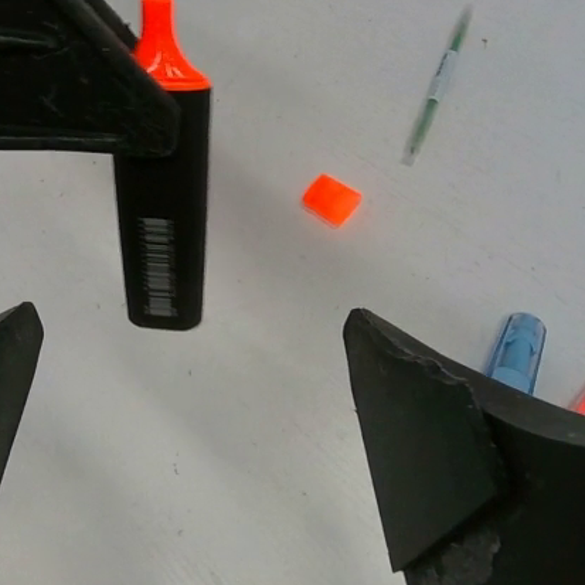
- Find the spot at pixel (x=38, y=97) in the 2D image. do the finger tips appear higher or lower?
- Lower
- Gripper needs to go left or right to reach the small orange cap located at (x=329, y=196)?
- Right
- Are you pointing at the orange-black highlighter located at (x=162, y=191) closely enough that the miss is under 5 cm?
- Yes
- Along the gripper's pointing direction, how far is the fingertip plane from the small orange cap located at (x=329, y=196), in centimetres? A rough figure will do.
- Around 19 cm
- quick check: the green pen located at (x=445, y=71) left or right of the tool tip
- Right
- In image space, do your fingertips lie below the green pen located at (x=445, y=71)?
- Yes
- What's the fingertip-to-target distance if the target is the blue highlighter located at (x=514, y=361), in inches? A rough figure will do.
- Around 9 in
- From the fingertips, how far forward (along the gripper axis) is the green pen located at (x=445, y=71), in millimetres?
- Around 282 mm
